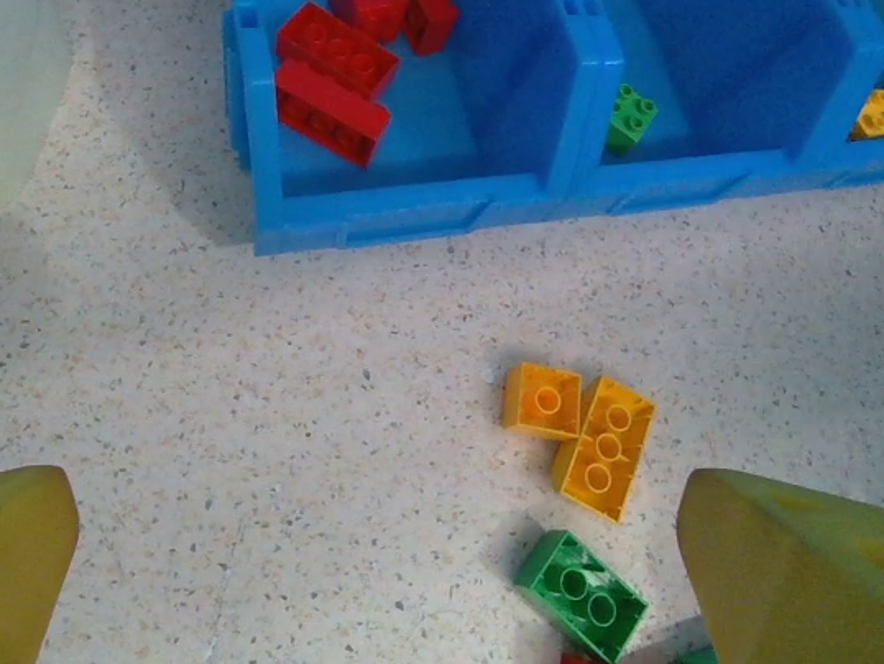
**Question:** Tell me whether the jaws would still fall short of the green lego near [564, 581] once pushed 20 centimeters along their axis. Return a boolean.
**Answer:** false

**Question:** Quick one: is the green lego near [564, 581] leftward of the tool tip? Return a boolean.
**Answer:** false

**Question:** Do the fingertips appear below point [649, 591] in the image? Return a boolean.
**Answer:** false

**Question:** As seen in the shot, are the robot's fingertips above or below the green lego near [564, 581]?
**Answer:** above

